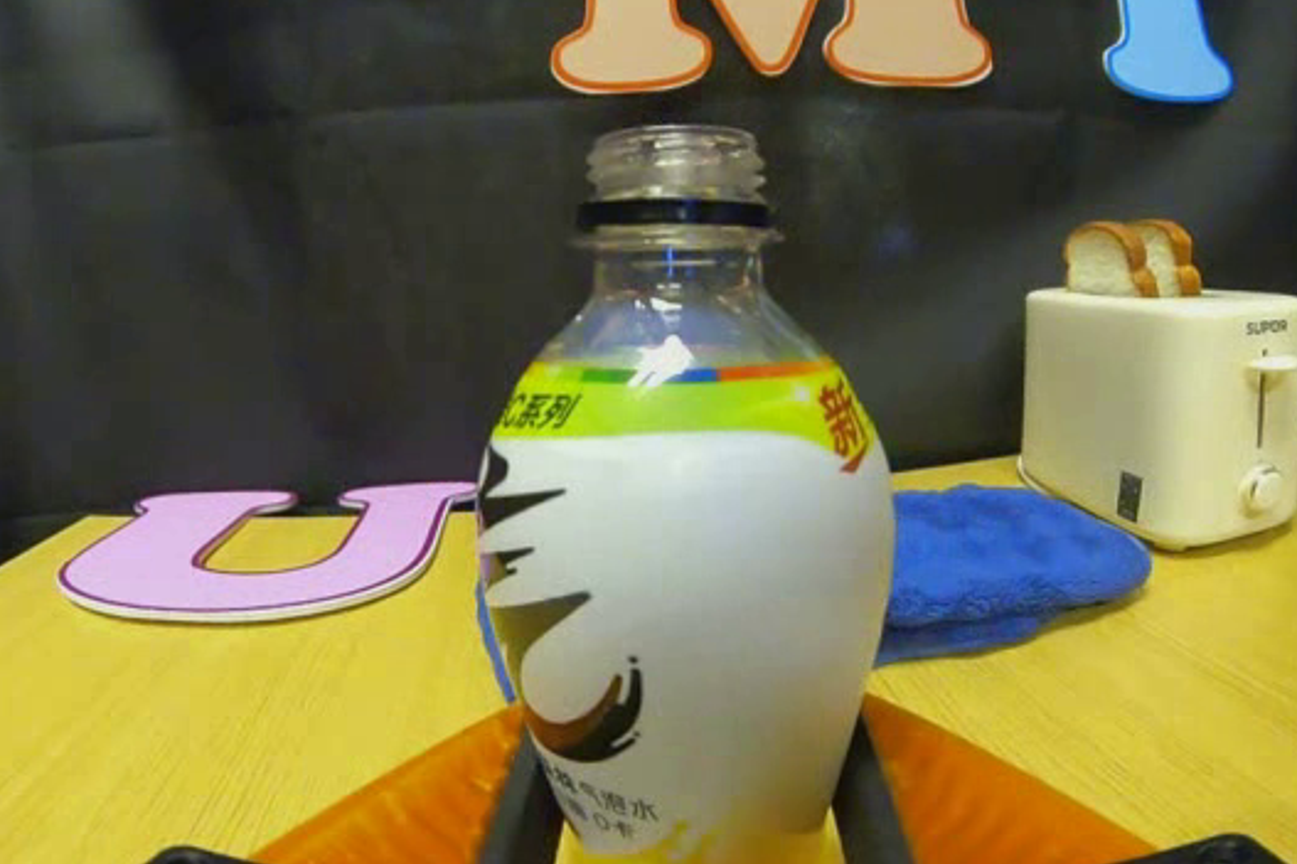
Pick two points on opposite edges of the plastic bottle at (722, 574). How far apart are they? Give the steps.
Real span ≈ 5.4 cm
Endpoints: (483, 574), (887, 574)
Span in pixels = 887 - 483 = 404 px
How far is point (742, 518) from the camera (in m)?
0.089
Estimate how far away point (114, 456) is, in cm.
53.3
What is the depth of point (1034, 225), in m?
0.631
